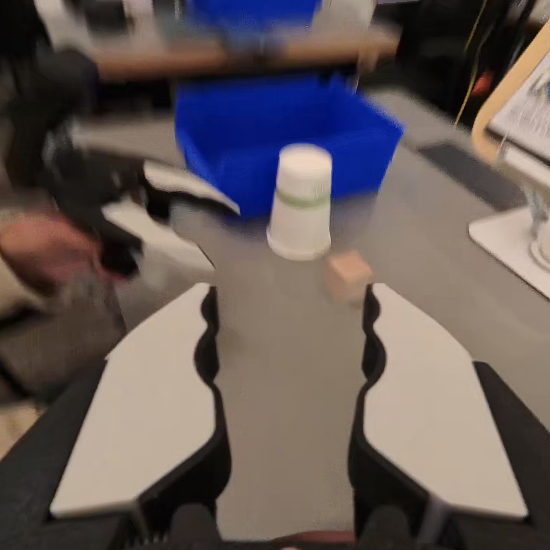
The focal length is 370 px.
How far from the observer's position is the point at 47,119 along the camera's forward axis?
11.15 inches

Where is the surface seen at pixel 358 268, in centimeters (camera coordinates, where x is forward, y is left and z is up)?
(43.1, -9.8, 0.6)

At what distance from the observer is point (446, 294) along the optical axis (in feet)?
1.509

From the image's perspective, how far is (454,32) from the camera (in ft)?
5.339

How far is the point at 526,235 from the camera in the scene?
0.553 m

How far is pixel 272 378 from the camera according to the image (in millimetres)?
363

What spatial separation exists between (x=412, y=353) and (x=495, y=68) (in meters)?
2.143

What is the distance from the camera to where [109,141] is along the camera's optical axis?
2.345 feet

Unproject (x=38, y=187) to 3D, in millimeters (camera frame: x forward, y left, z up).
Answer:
(314, 184, 66)

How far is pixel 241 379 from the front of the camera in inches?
14.27

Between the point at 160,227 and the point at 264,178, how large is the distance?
23.4 centimetres

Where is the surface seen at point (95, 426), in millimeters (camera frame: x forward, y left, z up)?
(73, 35, -30)

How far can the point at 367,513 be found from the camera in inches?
10.61

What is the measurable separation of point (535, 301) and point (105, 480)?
1.743 ft

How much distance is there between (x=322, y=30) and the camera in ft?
3.132

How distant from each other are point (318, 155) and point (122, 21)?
2.000ft

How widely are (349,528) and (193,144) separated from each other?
1.959 feet
